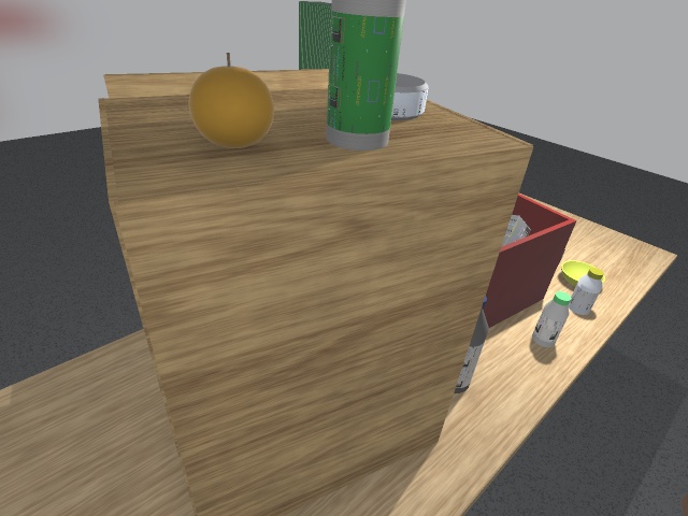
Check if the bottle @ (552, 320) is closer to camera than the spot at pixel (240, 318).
No.

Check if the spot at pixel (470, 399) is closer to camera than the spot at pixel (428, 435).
No.

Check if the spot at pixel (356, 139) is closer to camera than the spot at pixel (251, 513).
Yes.

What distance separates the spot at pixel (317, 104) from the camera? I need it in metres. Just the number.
0.496

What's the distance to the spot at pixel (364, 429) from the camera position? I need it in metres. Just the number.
0.564

